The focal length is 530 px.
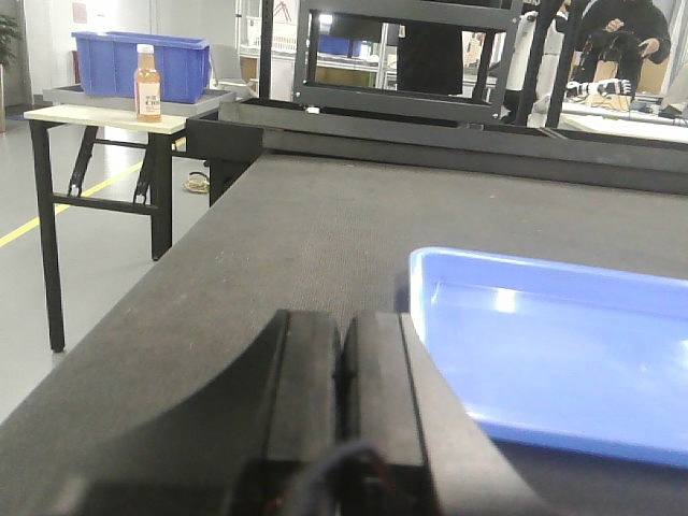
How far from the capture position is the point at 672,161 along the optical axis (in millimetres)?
1058

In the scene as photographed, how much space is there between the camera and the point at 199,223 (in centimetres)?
68.8

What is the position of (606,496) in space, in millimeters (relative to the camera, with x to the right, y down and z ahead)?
(149, 142, 290)

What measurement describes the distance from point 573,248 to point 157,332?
514 mm

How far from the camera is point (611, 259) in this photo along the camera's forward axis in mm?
648

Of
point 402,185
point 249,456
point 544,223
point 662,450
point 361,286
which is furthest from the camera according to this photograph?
point 402,185

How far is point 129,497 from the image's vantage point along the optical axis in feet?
0.186

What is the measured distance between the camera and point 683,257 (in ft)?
2.260

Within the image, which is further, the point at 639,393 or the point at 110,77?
the point at 110,77

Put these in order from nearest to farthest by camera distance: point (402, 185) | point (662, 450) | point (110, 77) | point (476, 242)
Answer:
point (662, 450) < point (476, 242) < point (402, 185) < point (110, 77)

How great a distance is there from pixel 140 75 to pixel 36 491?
1.442 meters

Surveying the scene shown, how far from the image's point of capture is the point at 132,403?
0.331 m

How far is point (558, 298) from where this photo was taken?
51.2cm

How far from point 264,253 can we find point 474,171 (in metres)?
0.601

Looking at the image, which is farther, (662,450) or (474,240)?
(474,240)

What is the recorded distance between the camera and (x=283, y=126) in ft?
3.718

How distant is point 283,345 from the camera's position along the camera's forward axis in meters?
0.098

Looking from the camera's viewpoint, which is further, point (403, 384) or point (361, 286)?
point (361, 286)

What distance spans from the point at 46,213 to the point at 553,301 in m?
1.816

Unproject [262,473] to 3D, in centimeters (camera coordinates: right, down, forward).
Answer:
(-0.9, 3.1, 6.9)

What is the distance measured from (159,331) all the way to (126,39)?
151.8 cm

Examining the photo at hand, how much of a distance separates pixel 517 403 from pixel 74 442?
0.273 metres

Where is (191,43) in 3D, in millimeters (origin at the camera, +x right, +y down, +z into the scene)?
(-436, -596, 1665)
